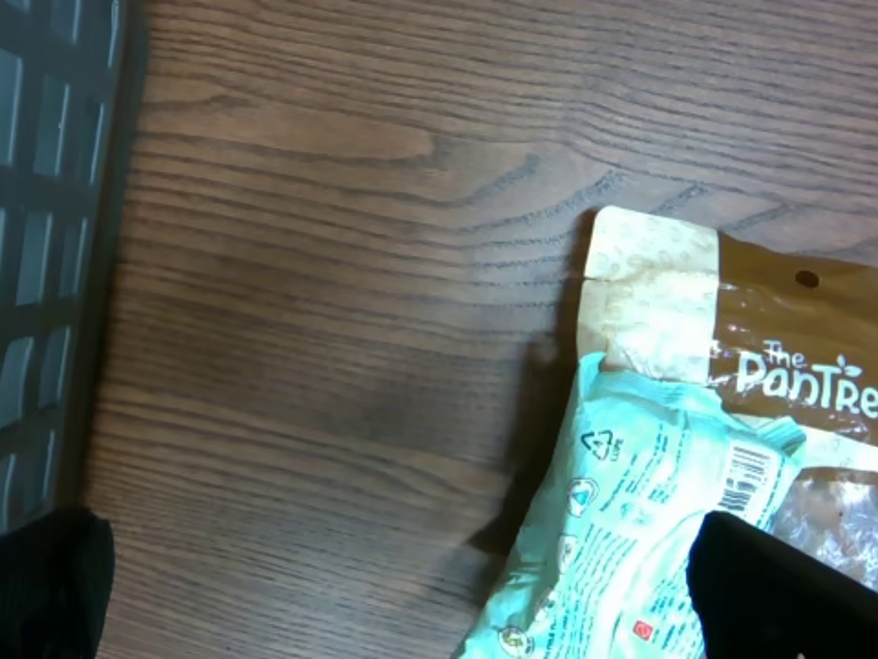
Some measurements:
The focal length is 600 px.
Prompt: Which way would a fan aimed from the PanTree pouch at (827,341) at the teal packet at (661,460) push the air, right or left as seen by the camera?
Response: left

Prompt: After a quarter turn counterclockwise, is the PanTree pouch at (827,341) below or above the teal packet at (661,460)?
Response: above

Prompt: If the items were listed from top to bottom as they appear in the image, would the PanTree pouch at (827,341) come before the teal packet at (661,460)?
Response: yes

